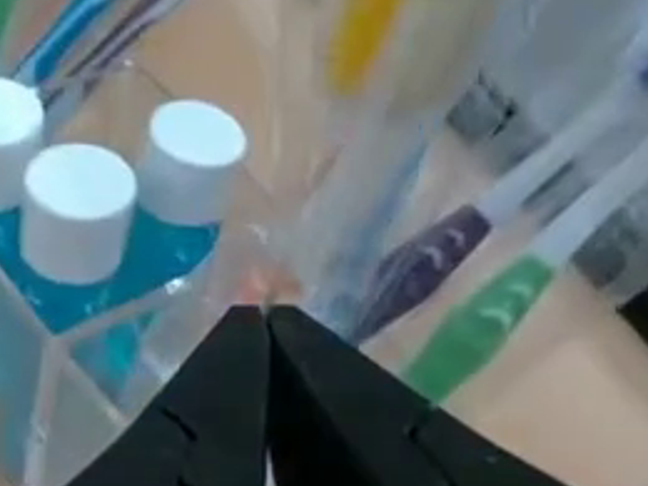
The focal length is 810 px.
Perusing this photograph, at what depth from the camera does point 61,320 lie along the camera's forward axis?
16.5 cm

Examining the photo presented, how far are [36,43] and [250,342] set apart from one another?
140 mm

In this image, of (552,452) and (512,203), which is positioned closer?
(512,203)

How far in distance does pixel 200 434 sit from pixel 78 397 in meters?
0.096

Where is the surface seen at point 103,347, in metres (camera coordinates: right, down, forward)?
(-0.045, 0.021, 0.159)

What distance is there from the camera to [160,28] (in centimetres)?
36.5

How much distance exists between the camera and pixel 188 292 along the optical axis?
17.1 cm

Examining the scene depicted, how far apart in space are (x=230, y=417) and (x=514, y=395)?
0.758 ft

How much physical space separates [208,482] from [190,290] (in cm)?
11.3

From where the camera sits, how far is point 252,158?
327mm

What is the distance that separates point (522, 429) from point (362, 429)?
221 mm

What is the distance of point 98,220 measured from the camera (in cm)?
15.3

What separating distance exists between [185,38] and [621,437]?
0.238 meters

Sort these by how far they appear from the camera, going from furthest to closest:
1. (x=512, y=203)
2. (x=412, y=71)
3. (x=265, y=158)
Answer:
(x=265, y=158)
(x=512, y=203)
(x=412, y=71)

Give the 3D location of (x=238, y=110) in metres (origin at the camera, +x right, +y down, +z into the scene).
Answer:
(-0.038, -0.057, 0.343)

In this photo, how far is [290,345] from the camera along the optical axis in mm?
92

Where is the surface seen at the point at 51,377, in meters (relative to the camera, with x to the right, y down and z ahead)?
(-0.055, 0.027, 0.157)

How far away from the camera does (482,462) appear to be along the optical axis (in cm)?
6.8

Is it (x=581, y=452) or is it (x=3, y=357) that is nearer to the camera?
(x=3, y=357)

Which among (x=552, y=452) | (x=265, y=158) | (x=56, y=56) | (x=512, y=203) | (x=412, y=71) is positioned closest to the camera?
(x=412, y=71)

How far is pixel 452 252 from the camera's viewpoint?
160 mm

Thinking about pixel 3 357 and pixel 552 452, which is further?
pixel 552 452

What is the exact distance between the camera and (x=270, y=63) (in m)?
0.374
